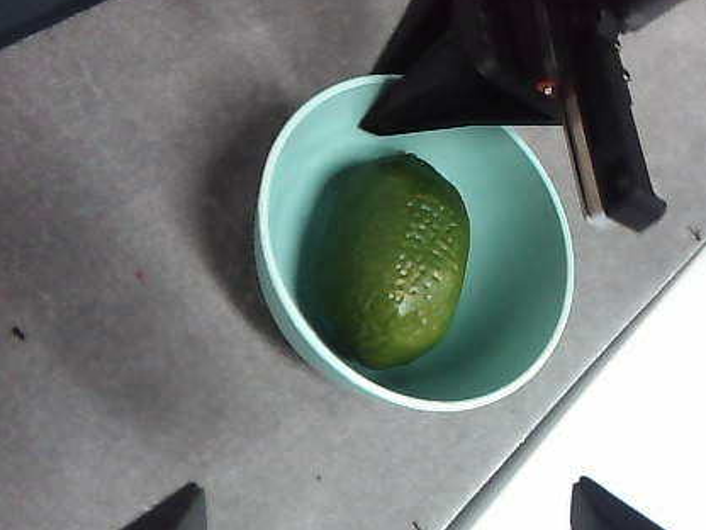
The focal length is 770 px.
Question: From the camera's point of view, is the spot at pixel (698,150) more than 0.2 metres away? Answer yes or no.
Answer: Yes

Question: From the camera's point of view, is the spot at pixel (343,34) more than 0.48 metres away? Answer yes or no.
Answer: No

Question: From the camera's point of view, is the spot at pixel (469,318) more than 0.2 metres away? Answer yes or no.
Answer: Yes

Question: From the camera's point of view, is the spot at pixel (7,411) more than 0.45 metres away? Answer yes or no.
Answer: No

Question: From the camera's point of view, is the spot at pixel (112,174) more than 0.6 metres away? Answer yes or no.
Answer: No

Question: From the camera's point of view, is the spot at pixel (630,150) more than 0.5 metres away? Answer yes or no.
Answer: No

